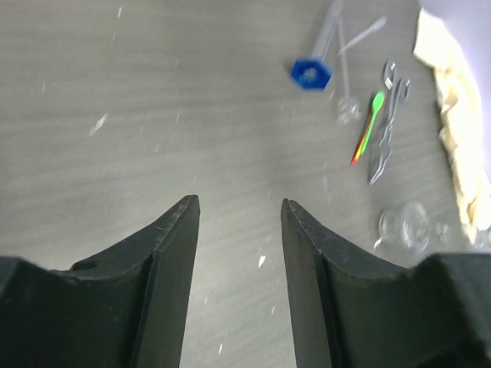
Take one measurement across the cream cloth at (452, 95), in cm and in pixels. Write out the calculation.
True size: about 46.7 cm
Edges: (429, 14), (489, 226)
Apparent size = sqrt((489 - 429)^2 + (226 - 14)^2) = 220 px
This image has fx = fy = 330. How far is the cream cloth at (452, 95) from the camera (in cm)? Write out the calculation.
Depth = focal length * true size / apparent size = 330 * 46.7 / 220 = 70.1 cm
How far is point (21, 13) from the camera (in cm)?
29.5
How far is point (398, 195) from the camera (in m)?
0.577
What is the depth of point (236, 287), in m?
0.384
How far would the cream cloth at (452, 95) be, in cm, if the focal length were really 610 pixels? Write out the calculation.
Depth = focal length * true size / apparent size = 610 * 46.7 / 220 = 129.5 cm
